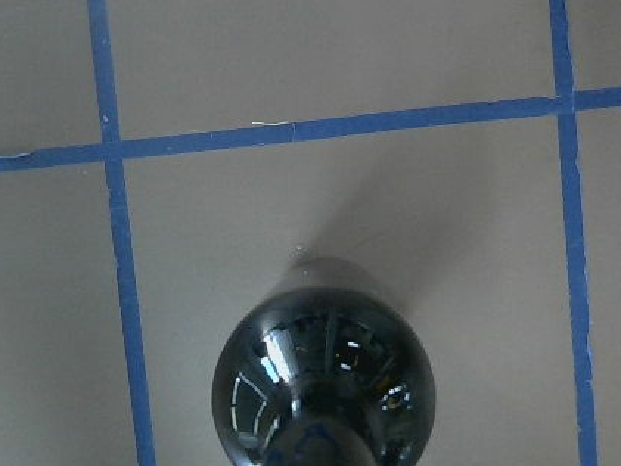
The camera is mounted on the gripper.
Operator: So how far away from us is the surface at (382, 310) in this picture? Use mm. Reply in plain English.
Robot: The estimated depth of the surface at (382, 310) from the camera is 219 millimeters.
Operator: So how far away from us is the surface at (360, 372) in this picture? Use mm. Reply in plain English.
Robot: The estimated depth of the surface at (360, 372) from the camera is 200 millimeters.
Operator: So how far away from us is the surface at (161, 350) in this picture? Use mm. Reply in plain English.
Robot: The estimated depth of the surface at (161, 350) from the camera is 373 millimeters.
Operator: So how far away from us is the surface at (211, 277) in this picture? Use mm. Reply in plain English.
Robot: The estimated depth of the surface at (211, 277) from the camera is 369 millimeters.
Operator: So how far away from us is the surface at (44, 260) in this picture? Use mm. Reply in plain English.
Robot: The estimated depth of the surface at (44, 260) from the camera is 373 millimeters.
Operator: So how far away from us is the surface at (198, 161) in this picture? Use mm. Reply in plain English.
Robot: The estimated depth of the surface at (198, 161) from the camera is 366 millimeters.
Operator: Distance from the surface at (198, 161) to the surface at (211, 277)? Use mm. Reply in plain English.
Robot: A straight line from the surface at (211, 277) to the surface at (198, 161) would be 63 millimeters long.
